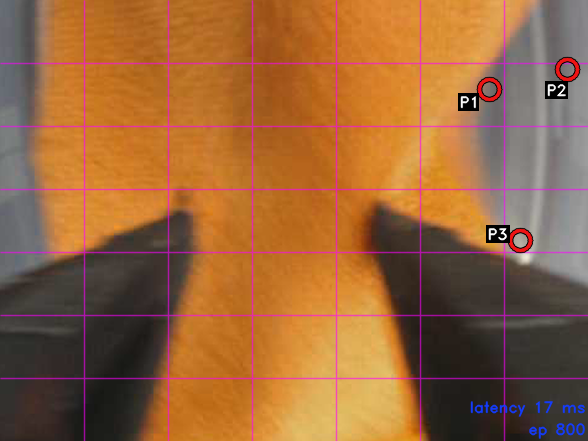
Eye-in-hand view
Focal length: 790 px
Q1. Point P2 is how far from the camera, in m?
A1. 0.251

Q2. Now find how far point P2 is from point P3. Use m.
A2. 0.059

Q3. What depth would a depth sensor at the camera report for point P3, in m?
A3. 0.269

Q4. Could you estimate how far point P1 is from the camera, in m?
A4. 0.258

